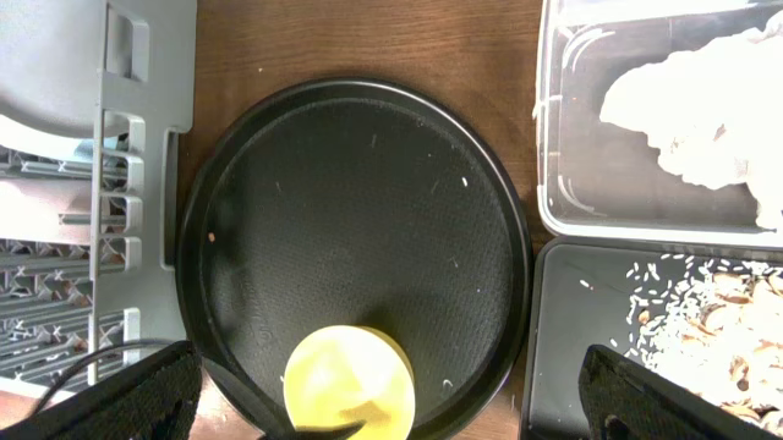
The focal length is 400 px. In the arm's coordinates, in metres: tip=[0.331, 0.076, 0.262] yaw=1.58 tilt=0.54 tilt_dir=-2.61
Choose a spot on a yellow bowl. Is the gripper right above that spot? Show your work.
Yellow bowl: pixel (349, 374)
Where the gripper would land: (476, 268)
Error right in the image: about -0.118 m
Error up in the image: about -0.106 m
Image right, in the arm's axes = (cos(yaw), sin(yaw)) = (cos(1.58), sin(1.58)) = (-0.009, 1.000)
Image up, in the arm's axes = (-sin(yaw), cos(yaw)) = (-1.000, -0.009)
Move = error right * image right + error up * image up = -0.118 * (-0.009, 1.000) + (-0.106) * (-1.000, -0.009) = (0.107, -0.117) m
Target = tip + move = (0.331, 0.076) + (0.107, -0.117) = (0.438, -0.041) m
Distance to move = sqrt(0.107^2 + (-0.117)^2) = 0.159 m
Lined up (within 0.02 m)? 0.159 >= 0.02, so no
